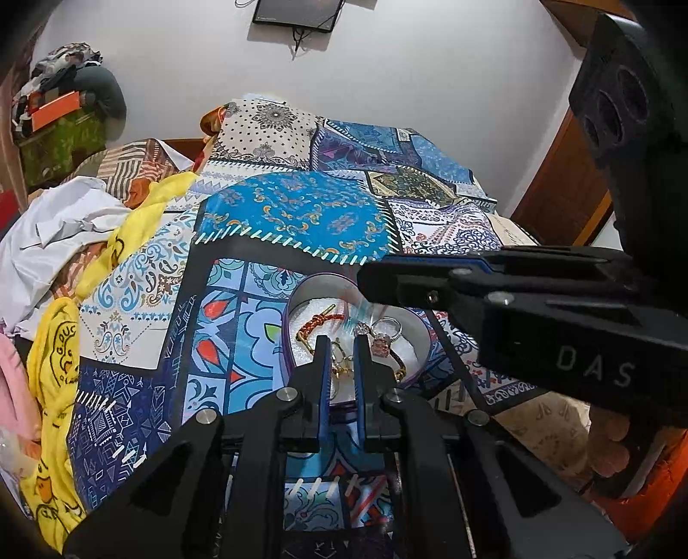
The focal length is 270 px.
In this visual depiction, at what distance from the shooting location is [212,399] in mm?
140

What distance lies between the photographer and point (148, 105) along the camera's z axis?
2.989ft

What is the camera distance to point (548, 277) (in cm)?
9.2

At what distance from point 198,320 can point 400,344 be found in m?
0.14

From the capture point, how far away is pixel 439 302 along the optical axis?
8.5 cm

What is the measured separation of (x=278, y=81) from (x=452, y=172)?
102.5 centimetres

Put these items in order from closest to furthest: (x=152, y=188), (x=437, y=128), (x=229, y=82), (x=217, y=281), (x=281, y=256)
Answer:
(x=217, y=281) → (x=281, y=256) → (x=152, y=188) → (x=229, y=82) → (x=437, y=128)

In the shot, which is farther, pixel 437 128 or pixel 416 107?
pixel 437 128

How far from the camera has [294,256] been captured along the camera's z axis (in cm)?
23.4

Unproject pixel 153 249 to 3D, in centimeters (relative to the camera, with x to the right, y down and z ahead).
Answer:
(-17.9, -2.6, 19.9)

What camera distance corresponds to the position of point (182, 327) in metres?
0.17

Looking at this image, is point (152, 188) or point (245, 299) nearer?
point (245, 299)

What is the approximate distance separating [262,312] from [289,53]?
141.0cm

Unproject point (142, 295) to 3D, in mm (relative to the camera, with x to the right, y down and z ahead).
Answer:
(-183, 17, 188)

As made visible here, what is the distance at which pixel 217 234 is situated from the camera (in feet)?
0.74

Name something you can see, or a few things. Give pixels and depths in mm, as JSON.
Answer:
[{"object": "blue patchwork quilt", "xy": [297, 219], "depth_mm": 281}]

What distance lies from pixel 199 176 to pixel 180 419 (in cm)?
45.6

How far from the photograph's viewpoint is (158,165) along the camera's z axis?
0.65m
